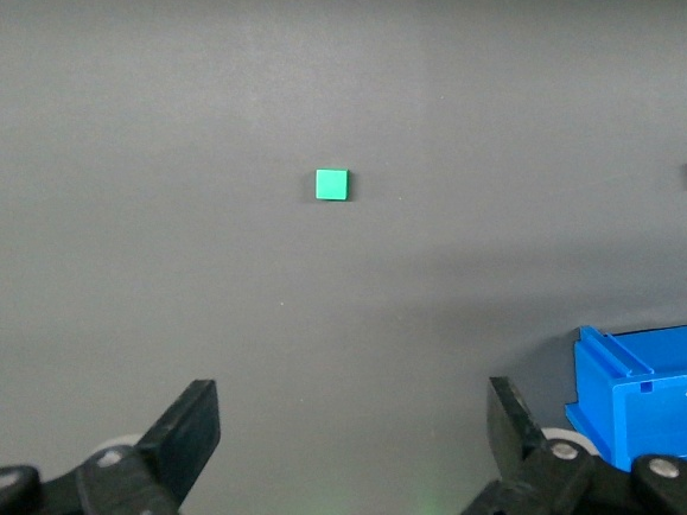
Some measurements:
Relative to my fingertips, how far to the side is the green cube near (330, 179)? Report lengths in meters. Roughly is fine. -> Should be 0.05 m left.
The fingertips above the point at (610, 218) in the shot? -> No.
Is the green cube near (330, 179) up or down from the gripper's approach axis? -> It's up.
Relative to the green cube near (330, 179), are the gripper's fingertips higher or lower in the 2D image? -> In the 2D image, the gripper's fingertips appear lower than the green cube near (330, 179).
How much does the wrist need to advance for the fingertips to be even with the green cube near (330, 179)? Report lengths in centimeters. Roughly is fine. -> Approximately 41 cm.
